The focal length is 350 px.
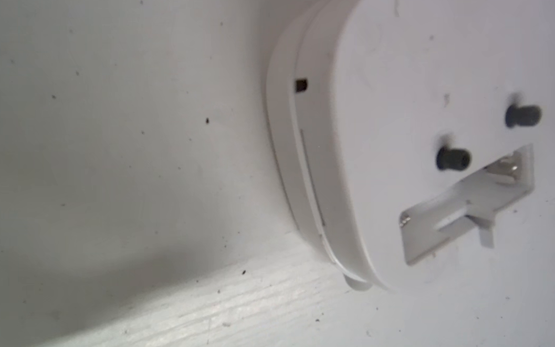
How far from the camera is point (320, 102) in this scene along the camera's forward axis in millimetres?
93

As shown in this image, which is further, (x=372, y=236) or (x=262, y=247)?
(x=262, y=247)

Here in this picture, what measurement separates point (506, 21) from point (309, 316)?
113 mm

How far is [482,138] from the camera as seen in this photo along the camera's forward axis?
0.113 m

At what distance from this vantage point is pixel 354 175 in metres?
0.096

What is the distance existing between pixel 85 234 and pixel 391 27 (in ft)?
0.329

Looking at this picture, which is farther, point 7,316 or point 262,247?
point 262,247

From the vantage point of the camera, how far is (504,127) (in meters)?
0.116

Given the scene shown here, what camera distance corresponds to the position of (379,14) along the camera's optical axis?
9.2cm

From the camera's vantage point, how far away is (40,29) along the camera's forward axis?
9.1 cm

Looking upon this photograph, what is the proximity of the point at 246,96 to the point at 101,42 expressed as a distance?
4.4cm

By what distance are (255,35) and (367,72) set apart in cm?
4.1

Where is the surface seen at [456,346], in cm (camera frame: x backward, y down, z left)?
(-18.5, 8.5, -9.3)

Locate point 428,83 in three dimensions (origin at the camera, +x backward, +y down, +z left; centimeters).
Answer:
(-10.1, -2.2, -4.0)

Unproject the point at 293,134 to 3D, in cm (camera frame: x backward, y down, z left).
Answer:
(-11.3, -1.1, -0.4)

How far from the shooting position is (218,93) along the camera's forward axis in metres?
0.113

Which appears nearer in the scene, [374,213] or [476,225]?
[374,213]

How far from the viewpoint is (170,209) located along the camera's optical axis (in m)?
0.112

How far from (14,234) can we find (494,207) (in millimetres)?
151

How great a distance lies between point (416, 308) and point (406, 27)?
12.3 cm

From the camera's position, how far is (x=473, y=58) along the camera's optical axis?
4.22 inches
